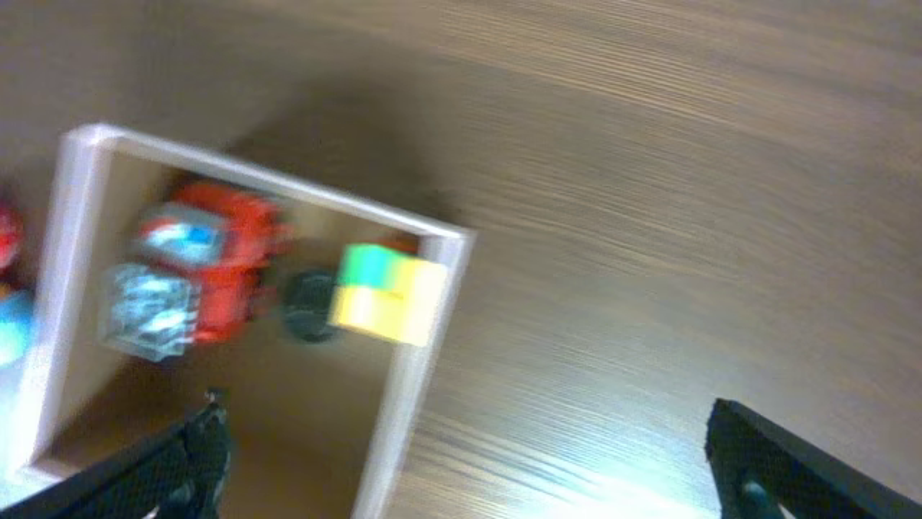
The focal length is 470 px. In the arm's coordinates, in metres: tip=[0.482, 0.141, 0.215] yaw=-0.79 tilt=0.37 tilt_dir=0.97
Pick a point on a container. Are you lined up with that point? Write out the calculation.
Container: pixel (324, 397)
Going straight down, the gripper lands at: (482, 288)
Gap right in the picture ≈ -0.111 m
Gap up in the picture ≈ -0.080 m
Picture right, in the arm's axes = (cos(yaw), sin(yaw)) = (cos(-0.79), sin(-0.79)) = (0.704, -0.710)
Picture up, in the arm's axes = (-sin(yaw), cos(yaw)) = (0.710, 0.704)
Move = gap right × picture right + gap up × picture up = -0.111 × (0.704, -0.710) + (-0.080) × (0.710, 0.704) = (-0.135, 0.022) m
Goal = tip + move = (0.482, 0.141) + (-0.135, 0.022) = (0.347, 0.163) m
Distance to move = √((-0.135)² + 0.022²) = 0.137 m
Lined up (within 0.02 m)? 0.137 ≥ 0.02, so no
